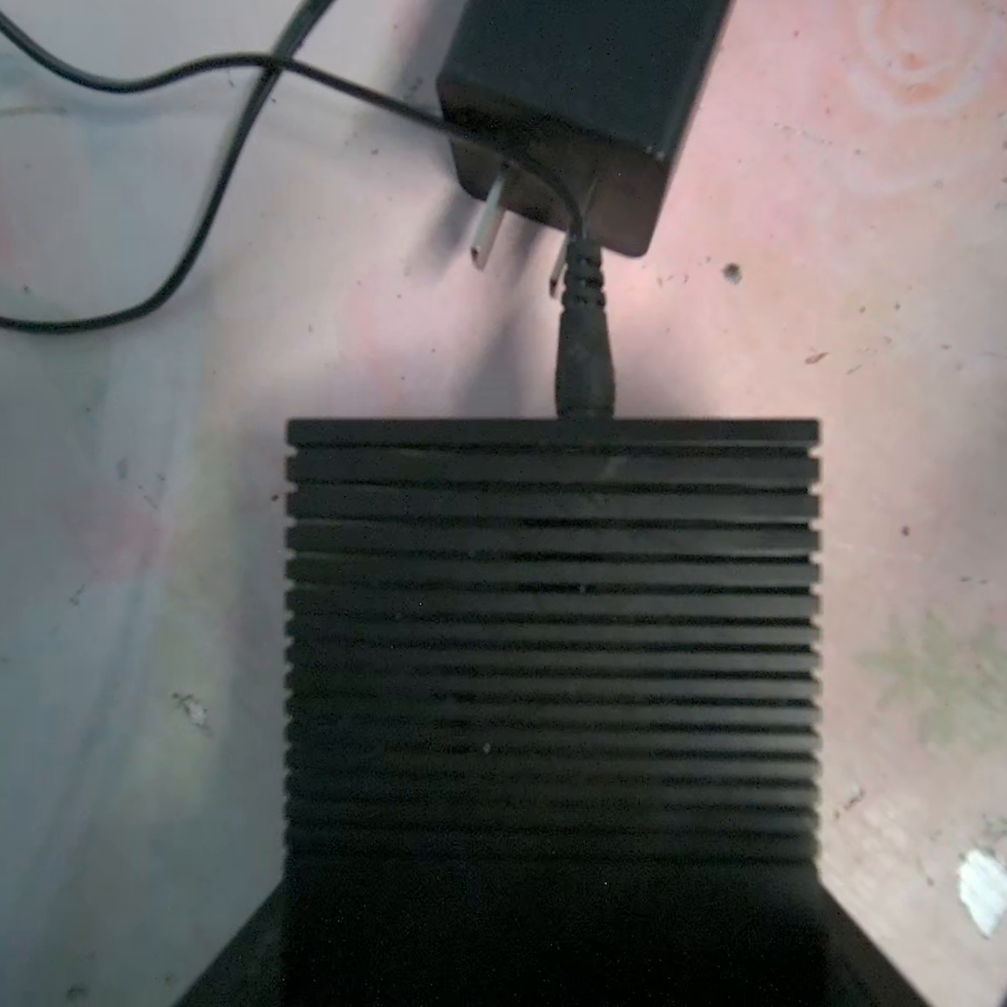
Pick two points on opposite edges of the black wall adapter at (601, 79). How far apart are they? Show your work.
True size ≈ 3.4 cm
Edges: (456, 30), (693, 110)
Size in pixels = √((693 - 456)² + (110 - 30)²) = 250 px
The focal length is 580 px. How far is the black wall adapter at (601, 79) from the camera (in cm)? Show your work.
Distance = focal length × true size / size in pixels = 580 × 3.4 / 250 = 7.9 cm
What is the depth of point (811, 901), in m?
0.071
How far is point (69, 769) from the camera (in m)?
0.101
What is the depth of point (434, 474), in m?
0.072
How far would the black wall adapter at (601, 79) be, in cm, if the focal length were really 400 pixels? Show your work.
Distance = focal length × true size / size in pixels = 400 × 3.4 / 250 = 5.4 cm
